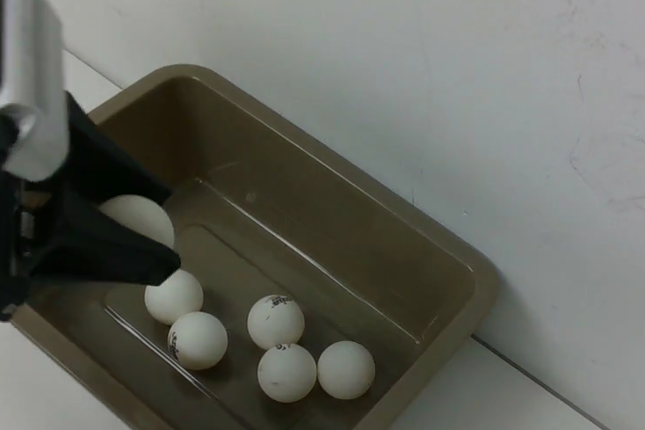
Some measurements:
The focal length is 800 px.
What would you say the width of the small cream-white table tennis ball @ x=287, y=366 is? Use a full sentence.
The small cream-white table tennis ball @ x=287, y=366 has a width of 39 mm.
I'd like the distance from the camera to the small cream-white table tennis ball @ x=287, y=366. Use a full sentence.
The distance from the camera to the small cream-white table tennis ball @ x=287, y=366 is 524 mm.
